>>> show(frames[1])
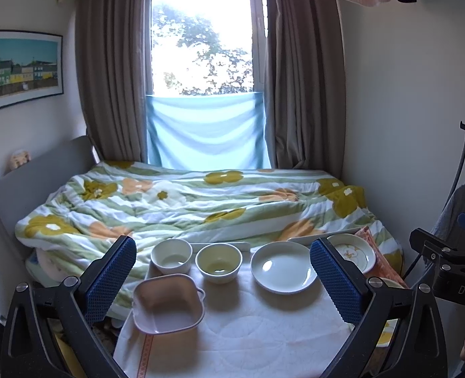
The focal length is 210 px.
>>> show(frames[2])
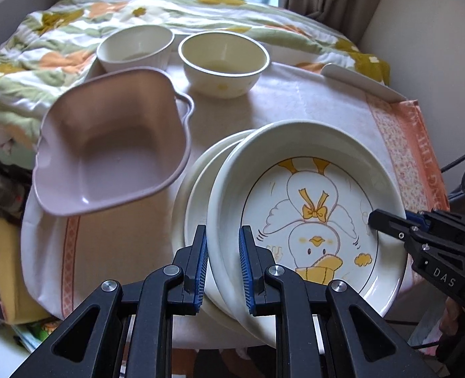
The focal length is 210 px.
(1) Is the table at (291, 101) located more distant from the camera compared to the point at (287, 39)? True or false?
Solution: false
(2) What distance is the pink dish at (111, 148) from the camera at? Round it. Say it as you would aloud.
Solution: twenty-two centimetres
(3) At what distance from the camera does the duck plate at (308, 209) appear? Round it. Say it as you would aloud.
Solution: fifteen centimetres
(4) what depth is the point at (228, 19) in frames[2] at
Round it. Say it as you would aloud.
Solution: seventy-three centimetres
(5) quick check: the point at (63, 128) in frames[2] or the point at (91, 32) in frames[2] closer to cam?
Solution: the point at (63, 128) in frames[2]
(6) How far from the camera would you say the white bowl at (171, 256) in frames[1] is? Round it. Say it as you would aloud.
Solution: sixty-one centimetres
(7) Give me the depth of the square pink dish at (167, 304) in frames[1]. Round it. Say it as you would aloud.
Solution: forty-seven centimetres
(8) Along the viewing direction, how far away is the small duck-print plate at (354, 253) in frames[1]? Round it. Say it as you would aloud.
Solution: fifty-nine centimetres
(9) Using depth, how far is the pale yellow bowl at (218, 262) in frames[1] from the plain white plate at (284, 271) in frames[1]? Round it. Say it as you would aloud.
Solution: twenty centimetres
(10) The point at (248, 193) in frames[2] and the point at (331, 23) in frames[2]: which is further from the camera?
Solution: the point at (331, 23) in frames[2]
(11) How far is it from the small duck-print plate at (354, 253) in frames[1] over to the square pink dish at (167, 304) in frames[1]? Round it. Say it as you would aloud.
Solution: sixty-one centimetres
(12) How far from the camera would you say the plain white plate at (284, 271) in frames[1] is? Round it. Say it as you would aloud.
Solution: fifty-seven centimetres
